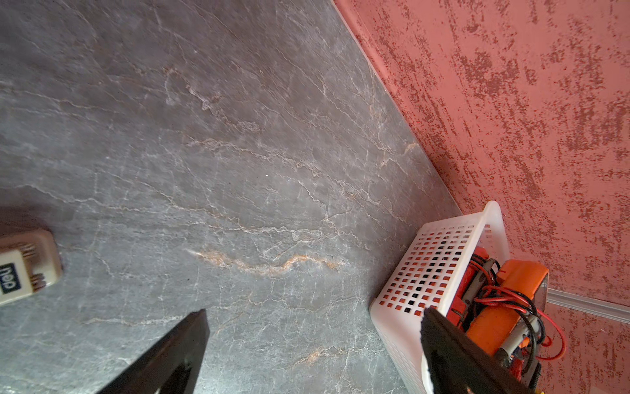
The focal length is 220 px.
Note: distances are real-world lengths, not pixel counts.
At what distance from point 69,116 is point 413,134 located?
1.357 ft

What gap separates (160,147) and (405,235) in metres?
0.354

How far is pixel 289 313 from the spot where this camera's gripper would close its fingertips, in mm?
161

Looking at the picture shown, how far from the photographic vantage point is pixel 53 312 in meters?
0.137

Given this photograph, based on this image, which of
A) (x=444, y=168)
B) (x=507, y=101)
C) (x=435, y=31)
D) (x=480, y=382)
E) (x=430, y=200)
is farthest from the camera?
(x=444, y=168)

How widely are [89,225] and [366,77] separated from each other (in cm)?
32.6

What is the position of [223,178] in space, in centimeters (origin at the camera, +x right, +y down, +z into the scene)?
(-8.0, -1.4, 19.7)

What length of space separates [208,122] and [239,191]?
0.199 ft

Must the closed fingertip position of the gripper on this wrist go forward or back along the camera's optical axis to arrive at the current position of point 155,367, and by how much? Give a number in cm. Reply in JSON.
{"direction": "back", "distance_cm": 3.0}

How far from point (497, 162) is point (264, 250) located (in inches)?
16.62

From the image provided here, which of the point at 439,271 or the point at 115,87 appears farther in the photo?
the point at 439,271

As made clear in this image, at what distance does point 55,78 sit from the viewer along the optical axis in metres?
0.137

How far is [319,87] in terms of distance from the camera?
10.26 inches

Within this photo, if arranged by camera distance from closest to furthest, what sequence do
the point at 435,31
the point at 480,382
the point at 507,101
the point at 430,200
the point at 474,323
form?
1. the point at 480,382
2. the point at 474,323
3. the point at 435,31
4. the point at 507,101
5. the point at 430,200

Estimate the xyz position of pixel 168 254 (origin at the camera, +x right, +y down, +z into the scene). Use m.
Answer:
(-0.113, 0.044, 0.173)

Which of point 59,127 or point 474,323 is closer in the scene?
point 59,127

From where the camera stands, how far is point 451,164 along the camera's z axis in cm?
44.5

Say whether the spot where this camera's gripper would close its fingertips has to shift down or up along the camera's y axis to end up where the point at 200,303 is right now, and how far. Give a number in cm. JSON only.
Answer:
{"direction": "down", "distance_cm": 3.5}

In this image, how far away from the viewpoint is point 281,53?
0.757ft

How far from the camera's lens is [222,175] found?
197mm

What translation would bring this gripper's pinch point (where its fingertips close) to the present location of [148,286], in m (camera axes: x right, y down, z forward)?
(-0.123, 0.013, 0.070)

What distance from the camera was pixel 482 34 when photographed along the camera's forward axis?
0.254 m

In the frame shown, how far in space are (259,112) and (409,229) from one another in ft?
0.986

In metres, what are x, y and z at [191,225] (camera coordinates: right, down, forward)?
(-0.100, 0.023, 0.182)

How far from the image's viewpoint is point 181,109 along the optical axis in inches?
6.99

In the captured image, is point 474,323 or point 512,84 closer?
point 474,323

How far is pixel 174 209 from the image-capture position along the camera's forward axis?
6.90 inches
